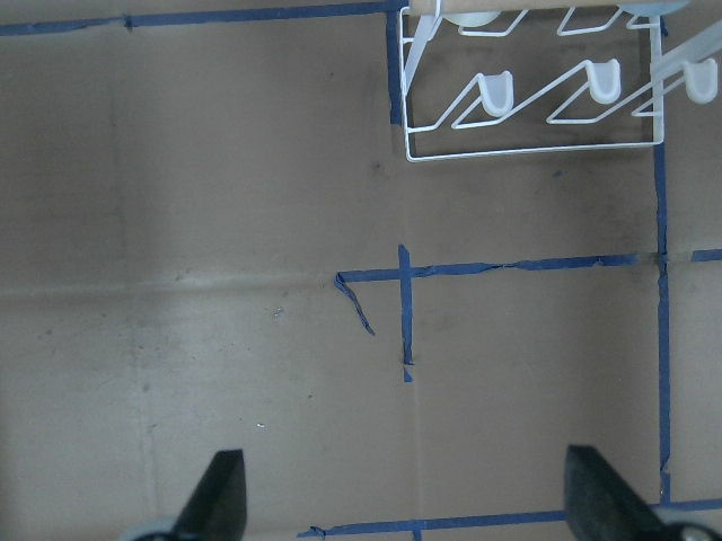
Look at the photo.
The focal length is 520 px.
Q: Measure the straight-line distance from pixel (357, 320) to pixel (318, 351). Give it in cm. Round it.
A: around 5 cm
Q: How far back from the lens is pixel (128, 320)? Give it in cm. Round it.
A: around 48 cm
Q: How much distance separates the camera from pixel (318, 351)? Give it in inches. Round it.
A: around 19 in
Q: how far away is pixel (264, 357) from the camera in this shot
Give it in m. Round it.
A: around 0.48 m
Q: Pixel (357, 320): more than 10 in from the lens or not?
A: yes
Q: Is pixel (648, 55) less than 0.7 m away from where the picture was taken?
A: yes
